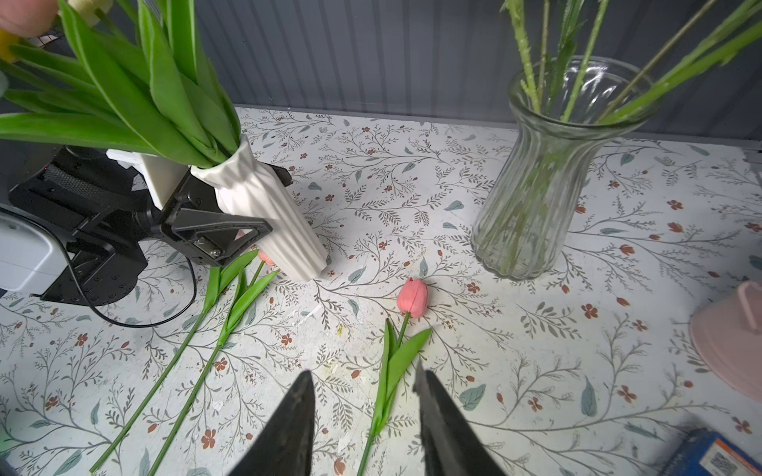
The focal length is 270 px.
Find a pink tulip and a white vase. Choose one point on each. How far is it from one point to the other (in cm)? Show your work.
Pink tulip: at (414, 294), depth ≈ 32.1 cm
White vase: at (250, 190), depth ≈ 24.0 cm
Gap in the image plane ≈ 19.2 cm
Depth gap = 32.1 − 24.0 = 8.1 cm
Distance = √(gap in the image plane² + depth gap²) = √(19.2² + 8.1²) = 20.8 cm
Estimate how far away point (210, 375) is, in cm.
34.1
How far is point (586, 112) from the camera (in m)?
0.226
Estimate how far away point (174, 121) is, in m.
0.176
